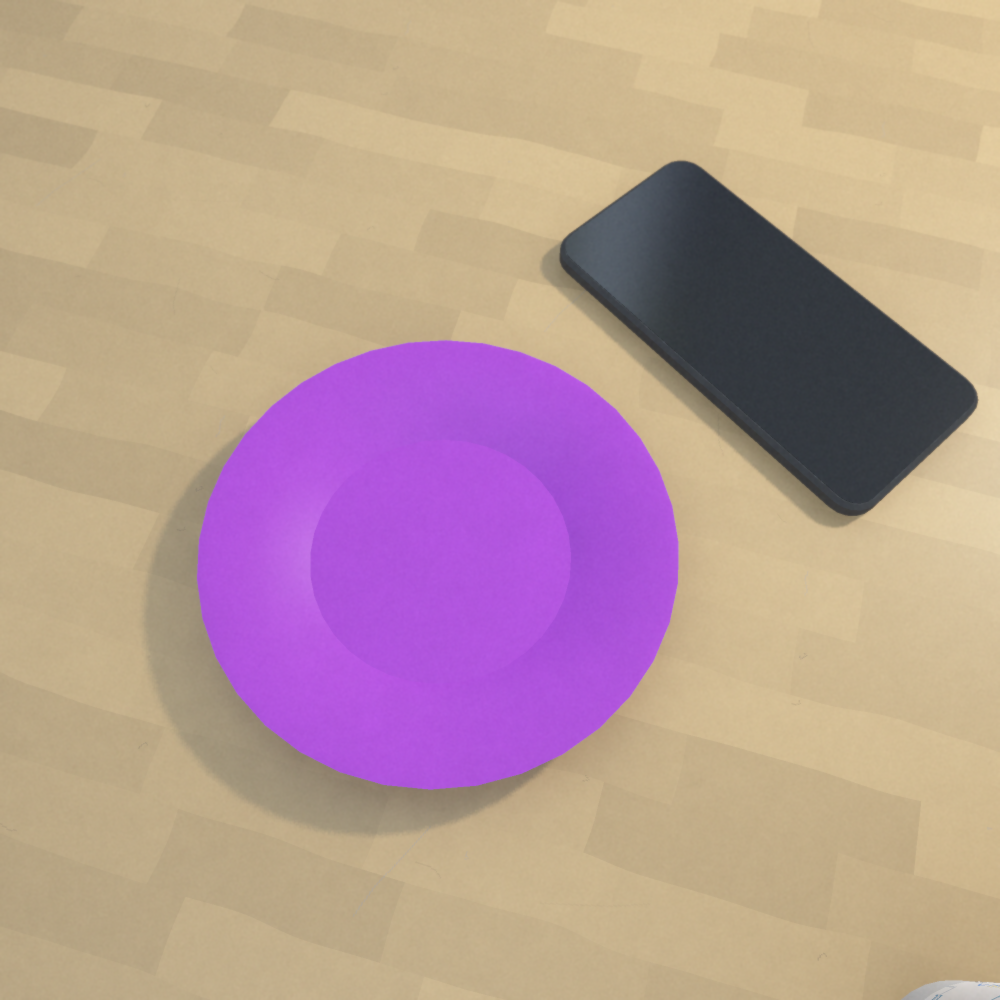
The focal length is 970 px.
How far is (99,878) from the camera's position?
0.961 feet

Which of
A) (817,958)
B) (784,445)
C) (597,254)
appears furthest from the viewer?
(597,254)

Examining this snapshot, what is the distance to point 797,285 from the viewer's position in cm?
37.6

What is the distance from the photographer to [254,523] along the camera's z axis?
12.93 inches

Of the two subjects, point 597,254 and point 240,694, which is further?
point 597,254

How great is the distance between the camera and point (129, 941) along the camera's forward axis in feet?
0.938

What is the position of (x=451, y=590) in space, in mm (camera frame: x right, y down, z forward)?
(-16, 30, 327)

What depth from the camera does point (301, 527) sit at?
1.097ft

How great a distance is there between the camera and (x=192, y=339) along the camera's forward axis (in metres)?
0.373

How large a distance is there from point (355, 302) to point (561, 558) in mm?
134

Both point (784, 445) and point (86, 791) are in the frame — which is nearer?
point (86, 791)

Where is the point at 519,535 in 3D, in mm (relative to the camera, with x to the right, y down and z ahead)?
(7, 12, 336)

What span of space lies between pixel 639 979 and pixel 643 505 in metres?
0.145

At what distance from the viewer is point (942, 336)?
1.234 ft

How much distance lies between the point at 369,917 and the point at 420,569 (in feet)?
0.358

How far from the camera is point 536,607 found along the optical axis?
12.80 inches

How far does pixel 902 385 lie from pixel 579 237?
0.134 meters
